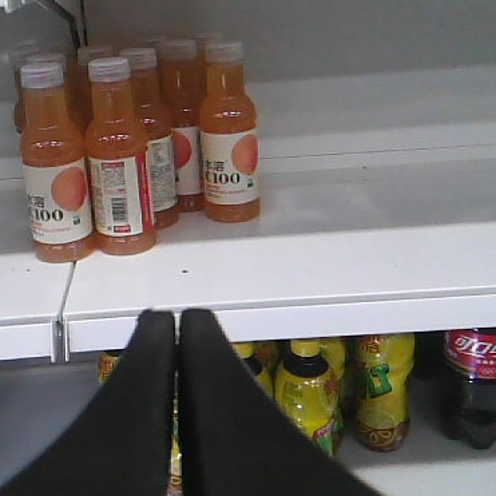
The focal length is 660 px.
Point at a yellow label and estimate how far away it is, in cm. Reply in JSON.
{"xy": [384, 354], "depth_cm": 75.5}
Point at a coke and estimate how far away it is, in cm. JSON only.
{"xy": [479, 353], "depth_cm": 75.0}
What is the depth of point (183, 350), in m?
0.099
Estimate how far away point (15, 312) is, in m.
0.591
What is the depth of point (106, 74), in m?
0.632
